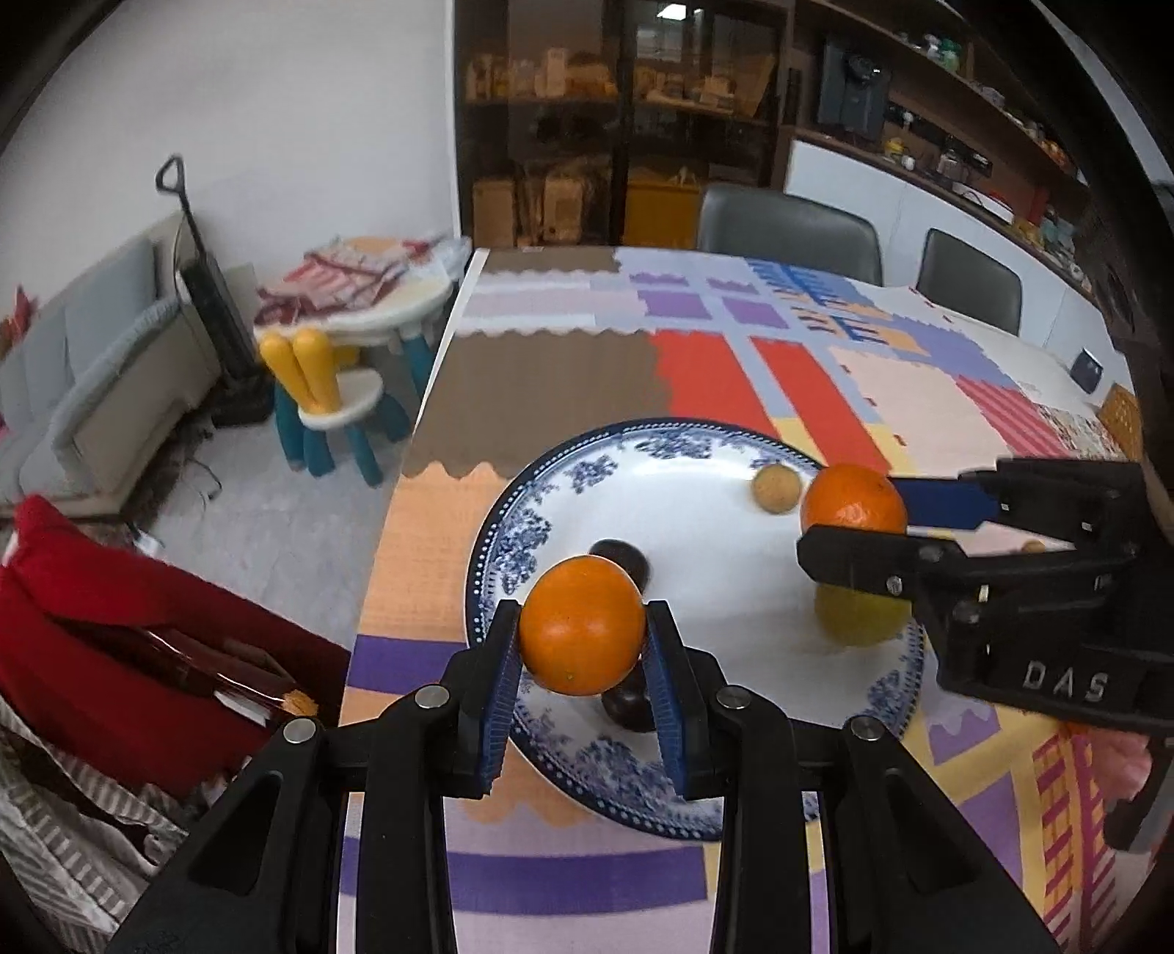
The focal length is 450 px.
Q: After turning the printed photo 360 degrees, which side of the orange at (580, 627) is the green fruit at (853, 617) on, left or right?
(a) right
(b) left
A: (a)
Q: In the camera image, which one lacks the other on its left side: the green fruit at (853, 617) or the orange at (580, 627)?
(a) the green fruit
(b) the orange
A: (b)
